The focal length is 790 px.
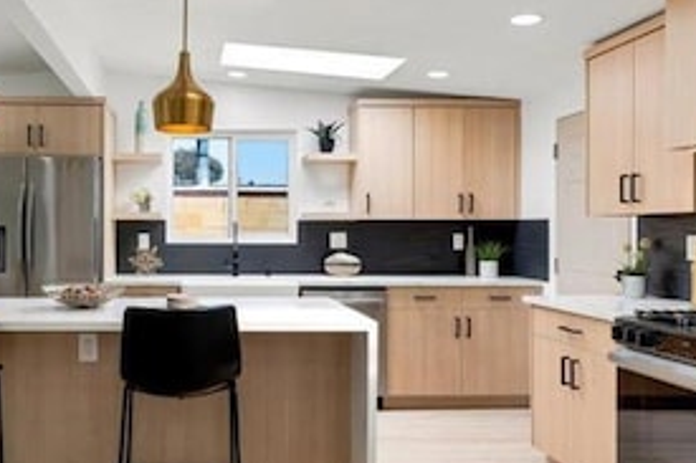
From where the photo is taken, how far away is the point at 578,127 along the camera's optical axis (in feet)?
17.8

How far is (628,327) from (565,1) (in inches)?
58.7

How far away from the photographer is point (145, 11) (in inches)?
166

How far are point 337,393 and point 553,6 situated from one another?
6.73 ft

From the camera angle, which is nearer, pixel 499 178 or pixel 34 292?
pixel 34 292

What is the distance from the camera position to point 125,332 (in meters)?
2.69

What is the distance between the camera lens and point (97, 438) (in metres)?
3.16

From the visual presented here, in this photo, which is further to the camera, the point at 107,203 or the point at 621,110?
the point at 107,203

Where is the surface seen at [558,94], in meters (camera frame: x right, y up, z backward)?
(1.37, 0.92, -5.67)

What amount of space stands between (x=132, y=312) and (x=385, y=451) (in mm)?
2221

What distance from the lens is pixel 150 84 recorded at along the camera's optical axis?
236 inches

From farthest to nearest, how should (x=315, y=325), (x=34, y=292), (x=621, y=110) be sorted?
(x=34, y=292)
(x=621, y=110)
(x=315, y=325)

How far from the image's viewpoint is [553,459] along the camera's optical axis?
166 inches

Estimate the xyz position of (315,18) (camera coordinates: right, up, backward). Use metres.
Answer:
(-0.19, 1.14, -4.29)

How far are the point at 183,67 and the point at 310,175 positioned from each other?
3050mm

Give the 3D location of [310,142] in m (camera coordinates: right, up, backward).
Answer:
(-0.32, 0.69, -6.20)

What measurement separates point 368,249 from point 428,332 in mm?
944

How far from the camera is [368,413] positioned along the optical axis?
10.2 ft

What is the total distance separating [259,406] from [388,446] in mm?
1485

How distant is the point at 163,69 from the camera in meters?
5.75

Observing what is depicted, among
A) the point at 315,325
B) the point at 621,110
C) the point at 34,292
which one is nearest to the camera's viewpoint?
the point at 315,325

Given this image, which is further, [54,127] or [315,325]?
[54,127]

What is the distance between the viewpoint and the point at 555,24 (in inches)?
165
